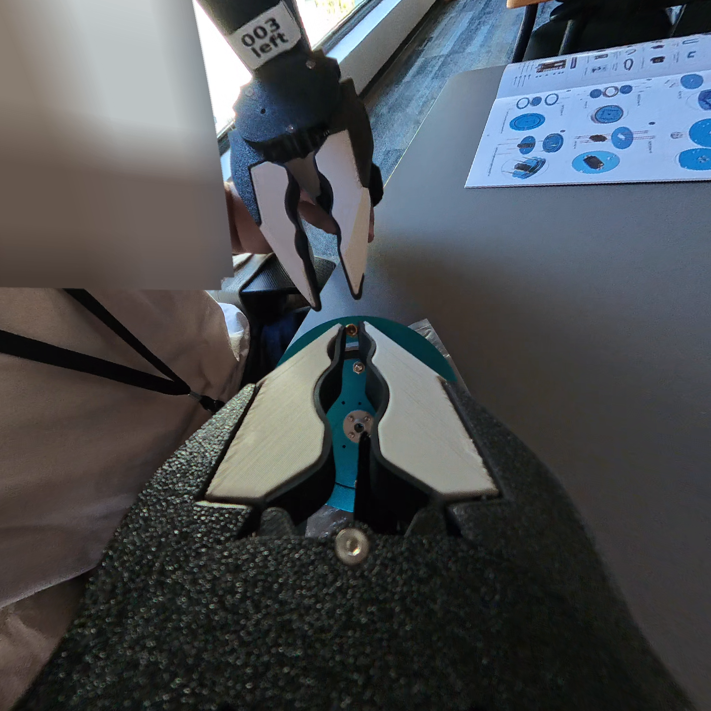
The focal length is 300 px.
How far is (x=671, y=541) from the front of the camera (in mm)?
151

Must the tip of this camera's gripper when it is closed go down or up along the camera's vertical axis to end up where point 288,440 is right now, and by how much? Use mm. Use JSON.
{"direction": "down", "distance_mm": 37}

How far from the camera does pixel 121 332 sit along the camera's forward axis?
0.265 m

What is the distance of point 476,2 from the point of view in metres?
3.064

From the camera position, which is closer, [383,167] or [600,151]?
[600,151]

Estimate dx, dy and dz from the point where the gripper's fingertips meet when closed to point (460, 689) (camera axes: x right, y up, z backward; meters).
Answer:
(0.014, -0.057, 0.115)

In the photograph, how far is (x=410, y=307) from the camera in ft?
0.895

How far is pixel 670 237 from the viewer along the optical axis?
242 millimetres

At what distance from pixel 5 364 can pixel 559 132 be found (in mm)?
568

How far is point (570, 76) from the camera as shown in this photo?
15.58 inches

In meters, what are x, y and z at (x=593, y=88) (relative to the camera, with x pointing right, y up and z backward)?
(0.297, 0.332, -0.371)

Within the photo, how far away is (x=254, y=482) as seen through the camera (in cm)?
6.6

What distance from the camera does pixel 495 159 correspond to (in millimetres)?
353

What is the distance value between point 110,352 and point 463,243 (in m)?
0.348

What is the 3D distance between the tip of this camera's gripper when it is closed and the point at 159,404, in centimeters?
27.0

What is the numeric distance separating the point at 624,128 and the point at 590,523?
40.5 centimetres

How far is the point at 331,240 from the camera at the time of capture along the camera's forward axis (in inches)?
62.78

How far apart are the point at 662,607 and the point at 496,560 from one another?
0.173m

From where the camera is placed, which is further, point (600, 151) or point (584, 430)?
point (600, 151)

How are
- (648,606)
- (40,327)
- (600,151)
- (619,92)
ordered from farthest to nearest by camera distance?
(619,92), (600,151), (40,327), (648,606)

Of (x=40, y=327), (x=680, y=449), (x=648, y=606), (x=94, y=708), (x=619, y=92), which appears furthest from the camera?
(x=619, y=92)

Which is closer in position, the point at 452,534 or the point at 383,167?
the point at 452,534

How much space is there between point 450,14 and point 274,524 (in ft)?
15.504

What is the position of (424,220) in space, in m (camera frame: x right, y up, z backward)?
(0.077, 0.150, -0.332)

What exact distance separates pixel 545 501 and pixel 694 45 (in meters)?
0.615

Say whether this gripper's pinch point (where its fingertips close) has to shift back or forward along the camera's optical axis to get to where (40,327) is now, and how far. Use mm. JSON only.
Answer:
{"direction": "forward", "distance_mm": 73}

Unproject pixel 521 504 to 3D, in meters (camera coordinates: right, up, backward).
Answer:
(0.034, -0.031, -0.062)
